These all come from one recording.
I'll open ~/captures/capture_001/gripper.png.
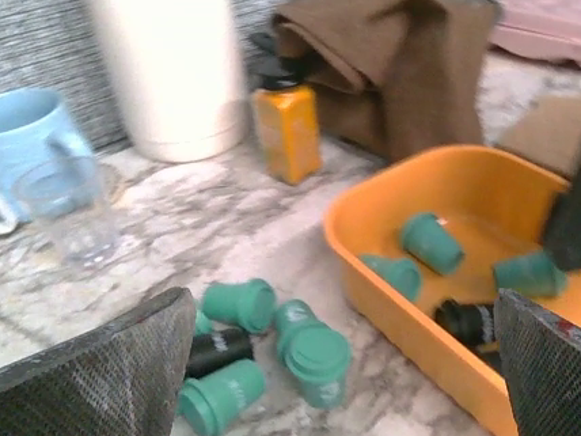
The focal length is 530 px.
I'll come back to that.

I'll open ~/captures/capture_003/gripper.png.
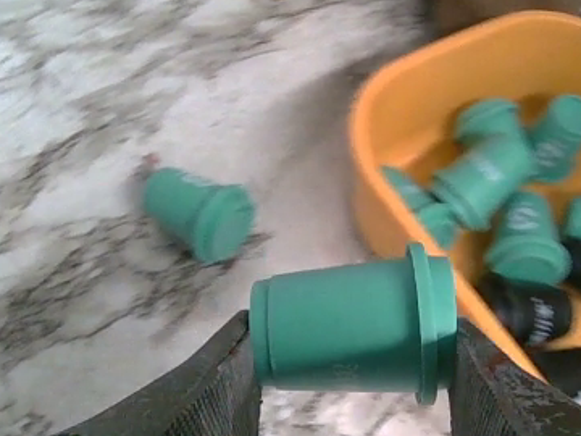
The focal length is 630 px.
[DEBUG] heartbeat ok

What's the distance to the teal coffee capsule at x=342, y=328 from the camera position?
128 millimeters

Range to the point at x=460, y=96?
319 millimeters

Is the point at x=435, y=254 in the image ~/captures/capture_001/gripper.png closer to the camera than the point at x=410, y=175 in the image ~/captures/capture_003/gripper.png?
nope

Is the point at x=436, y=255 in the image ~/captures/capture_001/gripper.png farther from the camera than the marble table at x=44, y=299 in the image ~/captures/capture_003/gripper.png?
yep

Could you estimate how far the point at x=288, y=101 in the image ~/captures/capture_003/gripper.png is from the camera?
347 millimeters

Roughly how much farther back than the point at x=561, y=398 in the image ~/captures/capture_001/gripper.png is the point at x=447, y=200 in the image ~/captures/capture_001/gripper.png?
320 millimeters

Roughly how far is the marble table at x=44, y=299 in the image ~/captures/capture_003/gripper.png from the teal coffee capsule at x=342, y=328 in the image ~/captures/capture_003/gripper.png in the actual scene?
191 millimeters

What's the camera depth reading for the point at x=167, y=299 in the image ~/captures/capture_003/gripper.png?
284 millimeters

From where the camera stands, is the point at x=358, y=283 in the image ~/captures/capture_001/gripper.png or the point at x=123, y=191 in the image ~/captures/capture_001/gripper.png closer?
the point at x=358, y=283 in the image ~/captures/capture_001/gripper.png

